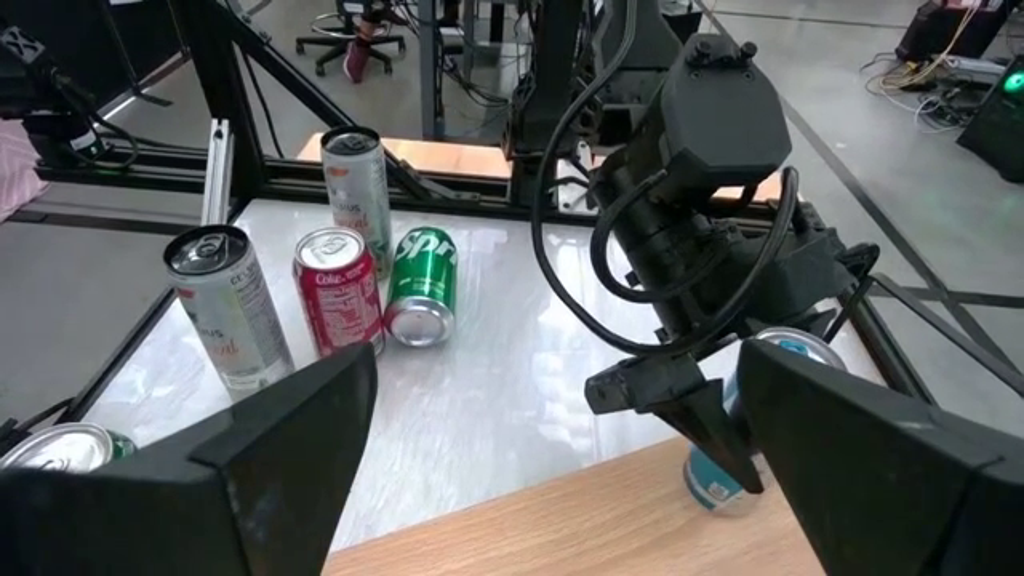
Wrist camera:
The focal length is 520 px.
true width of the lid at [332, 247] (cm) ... 5
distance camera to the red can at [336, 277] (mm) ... 411
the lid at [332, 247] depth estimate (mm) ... 426
